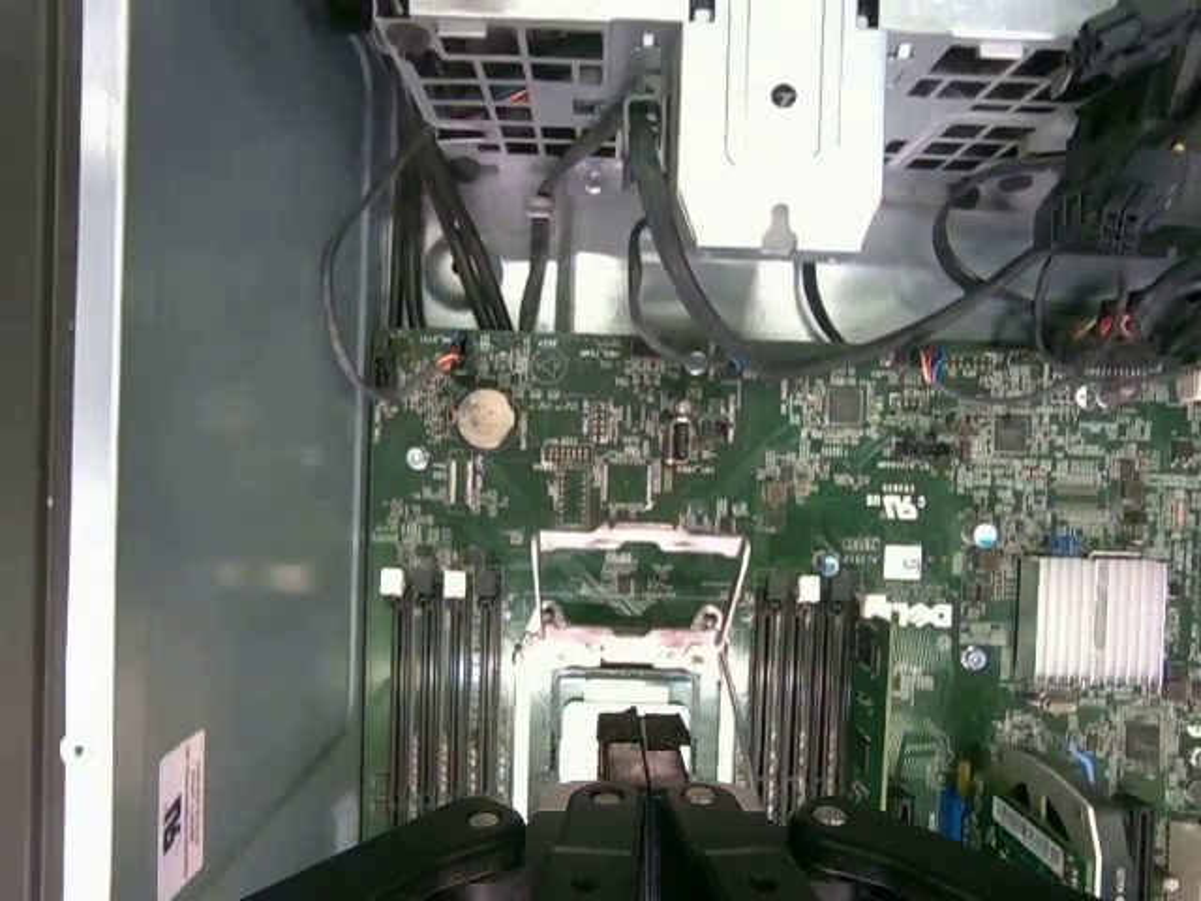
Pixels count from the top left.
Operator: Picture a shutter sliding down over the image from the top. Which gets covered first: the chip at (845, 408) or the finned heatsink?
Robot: the chip
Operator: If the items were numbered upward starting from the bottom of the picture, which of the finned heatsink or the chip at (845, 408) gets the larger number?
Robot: the chip
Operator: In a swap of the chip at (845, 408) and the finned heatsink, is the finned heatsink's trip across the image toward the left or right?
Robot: left
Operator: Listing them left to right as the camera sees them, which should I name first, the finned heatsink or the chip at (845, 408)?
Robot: the chip
